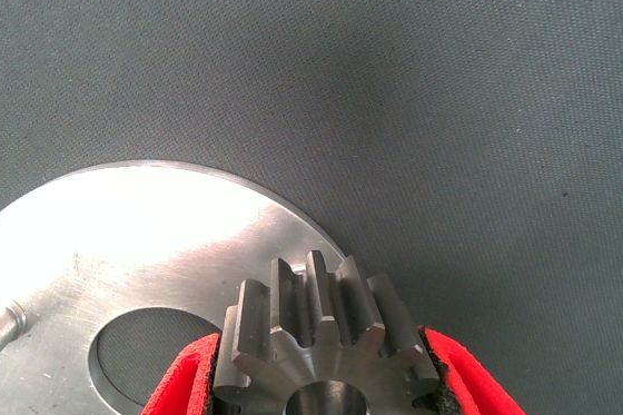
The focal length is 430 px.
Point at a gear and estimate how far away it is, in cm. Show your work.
Pixel: (325, 365)
Edges: (217, 367), (433, 367)
Apparent span = 433 − 217 = 216 px
Physical span ≈ 3.9 cm
Distance from the camera = focal length × physical span / apparent span = 430 × 3.9 / 216 = 7.8 cm
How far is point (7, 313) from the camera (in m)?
0.124
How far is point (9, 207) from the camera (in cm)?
11.6
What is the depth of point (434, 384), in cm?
7.7
